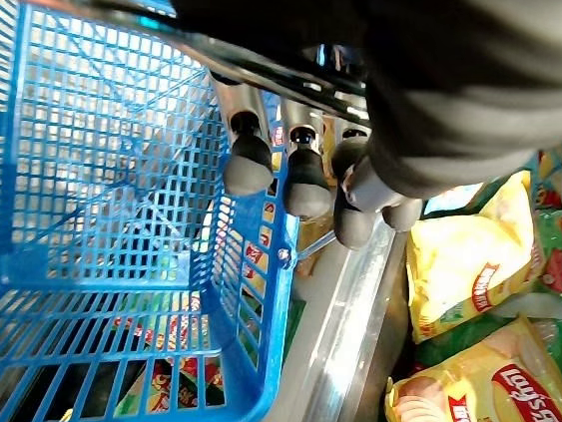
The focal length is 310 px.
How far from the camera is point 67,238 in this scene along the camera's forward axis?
36.5 cm

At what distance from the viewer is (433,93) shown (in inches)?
2.13

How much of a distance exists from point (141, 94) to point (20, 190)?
0.526 ft

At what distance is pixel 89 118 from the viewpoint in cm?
36.5

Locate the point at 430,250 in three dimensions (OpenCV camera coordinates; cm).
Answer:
(20.8, 5.6, 41.9)

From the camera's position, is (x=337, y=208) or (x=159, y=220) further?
(x=159, y=220)

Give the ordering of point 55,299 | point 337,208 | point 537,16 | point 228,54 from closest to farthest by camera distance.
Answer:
point 537,16
point 228,54
point 337,208
point 55,299

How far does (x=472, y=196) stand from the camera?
45.7 cm

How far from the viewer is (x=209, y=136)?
0.398 m

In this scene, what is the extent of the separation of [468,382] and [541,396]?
0.244 ft

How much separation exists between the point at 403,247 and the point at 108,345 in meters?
0.363

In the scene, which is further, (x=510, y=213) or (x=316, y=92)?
(x=510, y=213)

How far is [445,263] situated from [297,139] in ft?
1.219

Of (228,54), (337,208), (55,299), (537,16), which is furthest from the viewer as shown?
(55,299)

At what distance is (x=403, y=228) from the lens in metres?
0.129

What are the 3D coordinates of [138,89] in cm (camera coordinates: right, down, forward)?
(-16.3, -14.0, 37.6)

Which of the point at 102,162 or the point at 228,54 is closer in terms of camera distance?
the point at 228,54

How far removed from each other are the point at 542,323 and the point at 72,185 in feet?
2.179

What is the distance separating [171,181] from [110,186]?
0.065 meters

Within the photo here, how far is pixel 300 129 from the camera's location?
0.132 m

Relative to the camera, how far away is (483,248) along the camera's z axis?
0.405 m

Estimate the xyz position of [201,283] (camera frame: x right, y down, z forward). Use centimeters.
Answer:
(-9.6, 8.9, 38.4)

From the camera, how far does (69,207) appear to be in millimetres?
365
